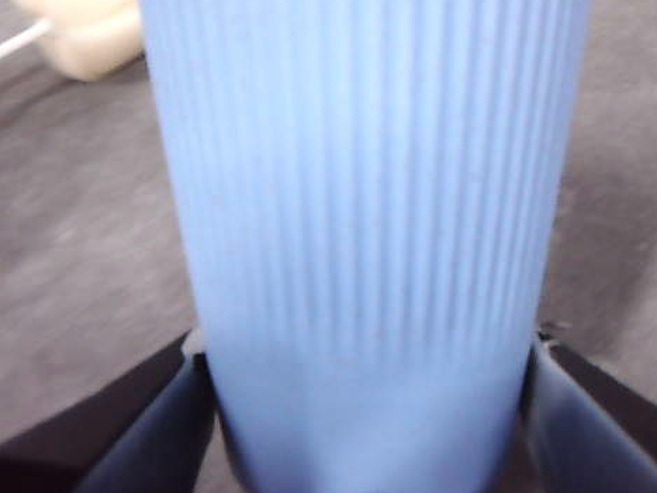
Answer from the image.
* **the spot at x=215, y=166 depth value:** 82 mm.
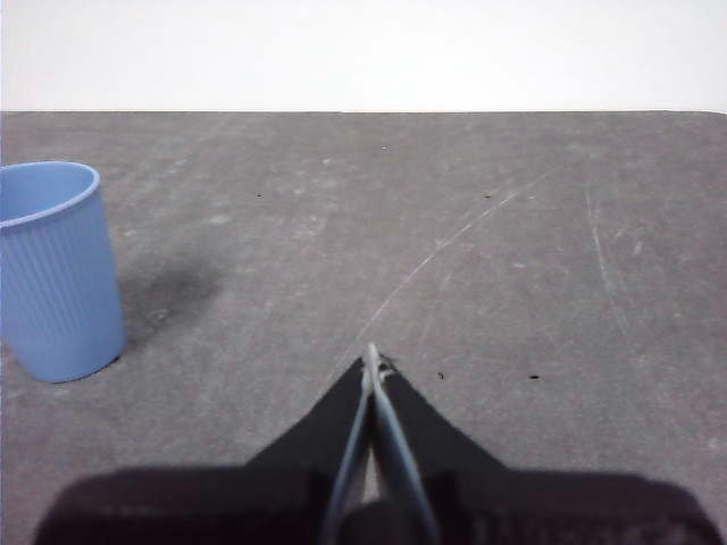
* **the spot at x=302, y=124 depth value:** 673 mm.
